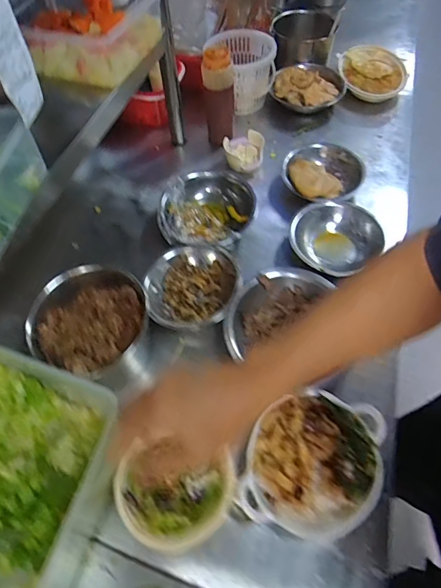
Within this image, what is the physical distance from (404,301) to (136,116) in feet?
2.65

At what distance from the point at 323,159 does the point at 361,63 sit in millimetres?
383

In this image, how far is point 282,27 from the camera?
0.99 metres

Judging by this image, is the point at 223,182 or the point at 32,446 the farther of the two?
the point at 223,182

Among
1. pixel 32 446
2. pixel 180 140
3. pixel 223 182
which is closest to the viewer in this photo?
pixel 32 446

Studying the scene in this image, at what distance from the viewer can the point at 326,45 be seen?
1043 mm

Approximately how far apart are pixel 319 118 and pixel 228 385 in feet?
2.71

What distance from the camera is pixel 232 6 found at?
925 millimetres

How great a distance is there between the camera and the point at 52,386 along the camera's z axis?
64.7 centimetres

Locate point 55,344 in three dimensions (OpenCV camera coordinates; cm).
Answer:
(-24.5, 6.7, 63.7)

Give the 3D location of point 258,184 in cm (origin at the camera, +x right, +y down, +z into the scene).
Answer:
(8.4, -24.3, 87.0)

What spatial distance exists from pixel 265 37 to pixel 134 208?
0.55 meters

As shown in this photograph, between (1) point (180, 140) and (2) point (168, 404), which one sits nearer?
(2) point (168, 404)

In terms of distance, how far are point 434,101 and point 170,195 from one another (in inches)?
74.24

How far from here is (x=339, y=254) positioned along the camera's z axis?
2.603 ft

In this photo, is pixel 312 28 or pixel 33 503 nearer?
pixel 33 503

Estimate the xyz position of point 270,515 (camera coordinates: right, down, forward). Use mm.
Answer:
(59, 251, 563)

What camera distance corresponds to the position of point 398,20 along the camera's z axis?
124.0cm

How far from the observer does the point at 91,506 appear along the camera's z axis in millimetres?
613

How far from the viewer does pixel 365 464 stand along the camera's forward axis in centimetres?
57.8

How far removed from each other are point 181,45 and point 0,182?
68.3 centimetres

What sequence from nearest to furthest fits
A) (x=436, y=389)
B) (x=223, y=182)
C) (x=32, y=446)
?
(x=32, y=446) → (x=223, y=182) → (x=436, y=389)

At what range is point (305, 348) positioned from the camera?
1.342 feet
